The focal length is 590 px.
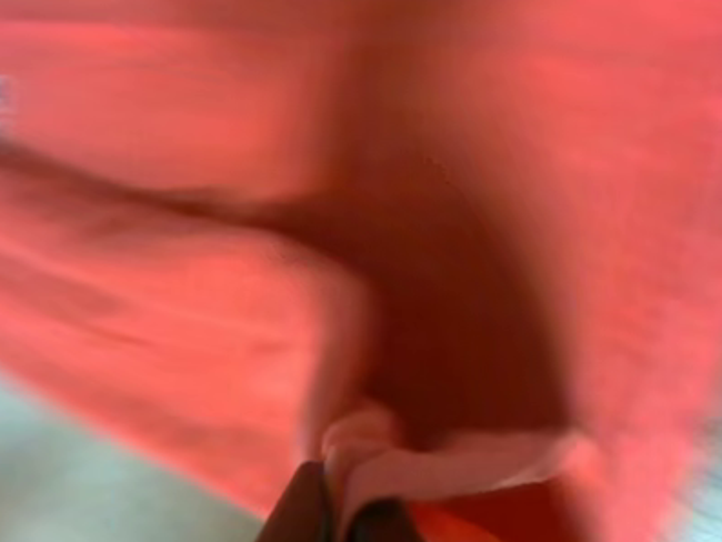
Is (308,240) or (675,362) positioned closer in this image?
(675,362)

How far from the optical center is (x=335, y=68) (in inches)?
8.44

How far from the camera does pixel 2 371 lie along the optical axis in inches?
12.16

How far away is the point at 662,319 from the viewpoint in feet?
0.607

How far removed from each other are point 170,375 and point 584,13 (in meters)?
0.215

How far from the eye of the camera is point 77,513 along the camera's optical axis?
0.306 meters

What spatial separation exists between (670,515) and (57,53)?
30.7 centimetres

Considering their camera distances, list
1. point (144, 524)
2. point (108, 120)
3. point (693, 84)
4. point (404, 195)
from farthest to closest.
point (144, 524) → point (108, 120) → point (404, 195) → point (693, 84)

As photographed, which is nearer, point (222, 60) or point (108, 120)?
point (222, 60)

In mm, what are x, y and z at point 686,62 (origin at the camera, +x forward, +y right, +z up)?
(174, 94, 60)

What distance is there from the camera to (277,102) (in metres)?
0.225

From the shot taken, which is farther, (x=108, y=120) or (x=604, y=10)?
(x=108, y=120)

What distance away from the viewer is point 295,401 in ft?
0.784

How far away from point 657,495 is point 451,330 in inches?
3.36

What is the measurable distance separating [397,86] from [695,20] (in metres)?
0.090

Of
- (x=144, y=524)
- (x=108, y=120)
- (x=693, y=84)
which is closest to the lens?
(x=693, y=84)

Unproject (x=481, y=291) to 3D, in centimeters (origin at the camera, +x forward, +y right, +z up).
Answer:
(20.7, 4.1, -0.7)

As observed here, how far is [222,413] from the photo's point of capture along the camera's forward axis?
0.256 meters

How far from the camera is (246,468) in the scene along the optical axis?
257 mm

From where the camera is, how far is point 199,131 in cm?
24.0

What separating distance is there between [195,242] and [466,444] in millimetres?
133

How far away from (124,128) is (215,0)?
0.068 metres

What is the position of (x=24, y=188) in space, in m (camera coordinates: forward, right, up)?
(0.279, -0.164, 0.040)
